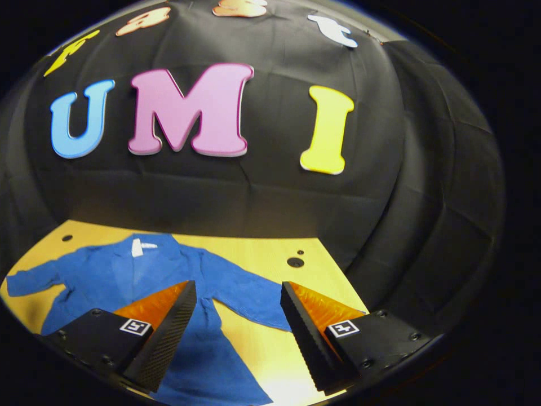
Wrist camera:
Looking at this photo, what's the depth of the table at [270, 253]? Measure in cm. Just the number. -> 54.1
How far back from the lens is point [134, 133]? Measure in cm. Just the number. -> 34.9
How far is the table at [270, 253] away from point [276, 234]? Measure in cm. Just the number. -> 10.2
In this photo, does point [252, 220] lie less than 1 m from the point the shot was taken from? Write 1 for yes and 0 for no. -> 1
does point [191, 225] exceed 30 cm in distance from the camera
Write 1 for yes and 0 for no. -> 1
